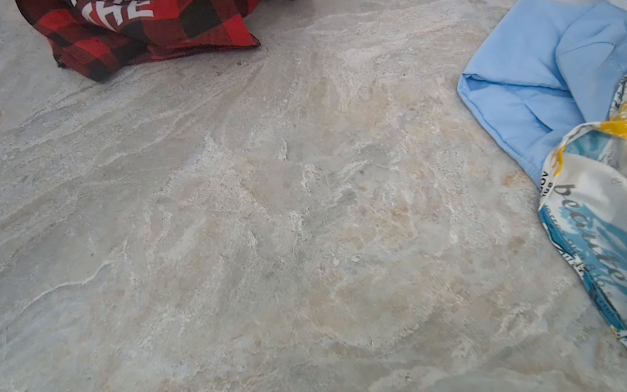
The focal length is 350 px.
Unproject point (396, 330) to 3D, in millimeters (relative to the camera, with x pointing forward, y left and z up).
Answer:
(253, -62, -95)

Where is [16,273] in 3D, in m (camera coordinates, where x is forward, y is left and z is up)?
(0.306, 0.246, -0.062)

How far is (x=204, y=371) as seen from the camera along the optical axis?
0.825 ft

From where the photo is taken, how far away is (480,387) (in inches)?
8.97

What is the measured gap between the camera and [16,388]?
0.258 m

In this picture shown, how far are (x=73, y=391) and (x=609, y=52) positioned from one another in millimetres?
553

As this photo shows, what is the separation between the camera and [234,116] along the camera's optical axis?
381 mm

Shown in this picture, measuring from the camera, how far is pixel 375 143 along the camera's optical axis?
13.67 inches

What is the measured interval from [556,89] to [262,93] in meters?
0.315

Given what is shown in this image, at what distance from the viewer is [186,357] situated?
0.258m

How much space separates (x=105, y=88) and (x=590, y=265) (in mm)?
508

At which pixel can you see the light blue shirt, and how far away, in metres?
(525, 85), 0.360 metres

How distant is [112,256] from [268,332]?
0.493ft

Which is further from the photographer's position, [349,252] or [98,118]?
[98,118]

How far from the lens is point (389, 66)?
404 mm

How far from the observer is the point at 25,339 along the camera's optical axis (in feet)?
0.906

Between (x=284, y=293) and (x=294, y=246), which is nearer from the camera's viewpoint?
(x=284, y=293)

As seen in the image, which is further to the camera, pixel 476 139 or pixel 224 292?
pixel 476 139
